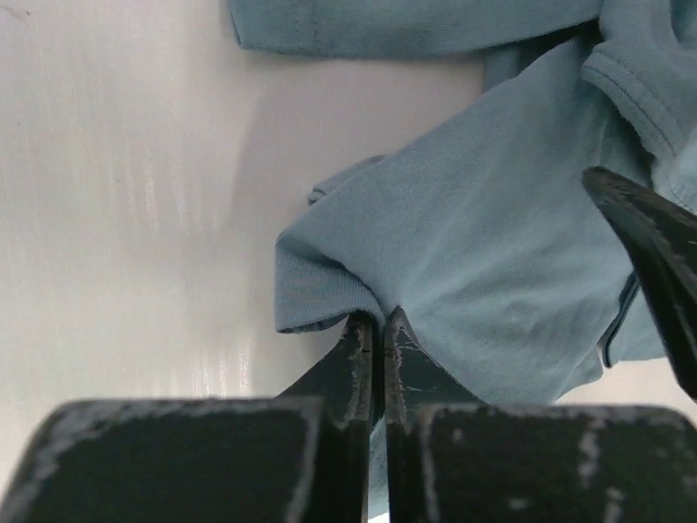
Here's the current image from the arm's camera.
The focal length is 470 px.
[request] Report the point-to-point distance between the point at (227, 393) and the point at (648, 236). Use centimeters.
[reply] ~13.9 cm.
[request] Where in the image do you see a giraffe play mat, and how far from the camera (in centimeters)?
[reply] I don't see any giraffe play mat in this image.
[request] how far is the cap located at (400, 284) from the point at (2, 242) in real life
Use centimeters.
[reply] This photo doesn't show any cap.
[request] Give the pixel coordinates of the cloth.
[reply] (326, 294)
